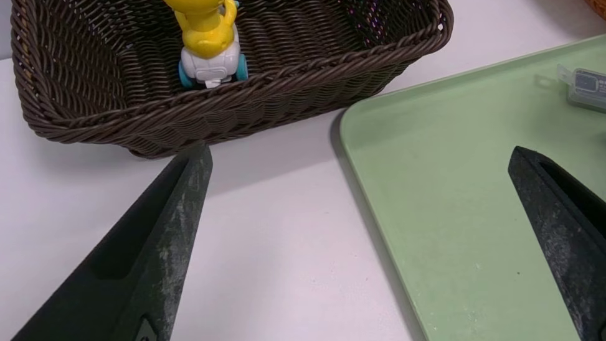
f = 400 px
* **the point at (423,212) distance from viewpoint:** 317 millimetres
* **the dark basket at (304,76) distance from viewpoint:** 265 millimetres
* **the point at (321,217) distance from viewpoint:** 322 millimetres
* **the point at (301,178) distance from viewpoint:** 339 millimetres
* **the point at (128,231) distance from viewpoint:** 84 millimetres
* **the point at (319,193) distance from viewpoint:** 332 millimetres
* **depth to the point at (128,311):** 70 millimetres
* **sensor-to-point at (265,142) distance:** 358 millimetres
